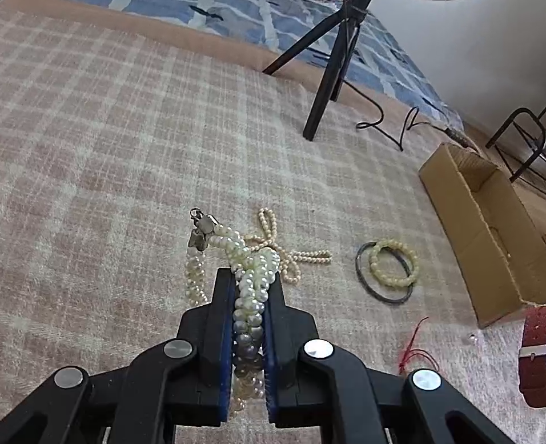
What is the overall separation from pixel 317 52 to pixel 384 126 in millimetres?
261

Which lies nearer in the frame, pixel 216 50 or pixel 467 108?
pixel 216 50

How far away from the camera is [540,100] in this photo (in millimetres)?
1814

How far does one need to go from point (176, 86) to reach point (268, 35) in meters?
0.35

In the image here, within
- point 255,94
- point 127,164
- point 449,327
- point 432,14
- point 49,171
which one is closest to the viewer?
point 49,171

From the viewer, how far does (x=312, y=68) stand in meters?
0.56

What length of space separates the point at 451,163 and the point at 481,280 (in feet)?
0.52

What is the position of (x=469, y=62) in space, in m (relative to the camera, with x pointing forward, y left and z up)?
(1.654, -1.159, 0.881)

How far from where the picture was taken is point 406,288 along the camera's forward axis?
1.093 feet

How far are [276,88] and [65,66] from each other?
28.2cm

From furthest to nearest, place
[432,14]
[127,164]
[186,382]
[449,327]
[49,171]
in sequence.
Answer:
[432,14] > [449,327] > [127,164] > [49,171] > [186,382]

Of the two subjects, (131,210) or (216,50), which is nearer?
(131,210)

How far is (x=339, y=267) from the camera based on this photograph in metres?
0.32

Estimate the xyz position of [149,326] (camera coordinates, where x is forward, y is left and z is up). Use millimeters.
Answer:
(213, 79, -69)

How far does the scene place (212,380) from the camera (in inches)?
2.83

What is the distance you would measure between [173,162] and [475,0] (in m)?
1.91

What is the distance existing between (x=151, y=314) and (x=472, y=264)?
0.35 m

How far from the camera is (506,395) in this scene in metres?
0.30

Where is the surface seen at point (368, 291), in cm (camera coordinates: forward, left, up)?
(31.2, -8.8, -6.4)

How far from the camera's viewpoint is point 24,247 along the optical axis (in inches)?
7.78

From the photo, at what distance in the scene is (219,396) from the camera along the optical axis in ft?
0.22

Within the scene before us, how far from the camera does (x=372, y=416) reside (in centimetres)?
6.1

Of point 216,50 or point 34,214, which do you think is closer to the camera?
point 34,214
